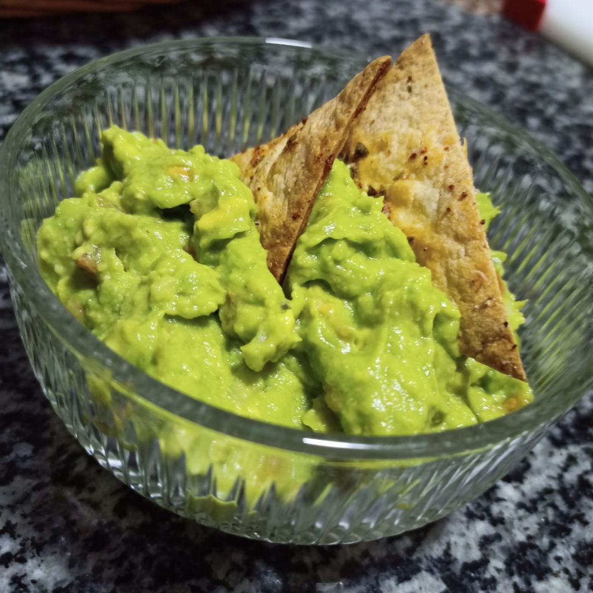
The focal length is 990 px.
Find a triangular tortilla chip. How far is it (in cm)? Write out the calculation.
Pixel: (432, 196)
Opposite edges: (387, 73), (508, 374)
Span in pixels = √((508 − 387)² + (374 − 73)²) = 324 px
True span ≈ 6.5 cm
Distance from the camera = focal length × true span / span in pixels = 990 × 6.5 / 324 = 19.9 cm
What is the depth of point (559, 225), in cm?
21.9
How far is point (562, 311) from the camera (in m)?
0.211
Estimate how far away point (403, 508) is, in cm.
17.2
